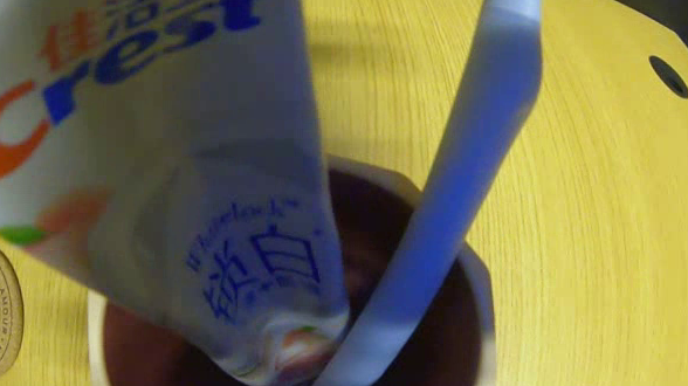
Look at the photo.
Is the spot at <78, 302> farther from the camera than the spot at <393, 70>? (yes/no)
No
What's the distance from my viewpoint to the spot at <15, 298>?
~0.134 m
From where this photo was taken, how far away is the spot at <7, 364>?
~0.119 m
The spot at <33, 309> is how far from the camera?
~0.134 m
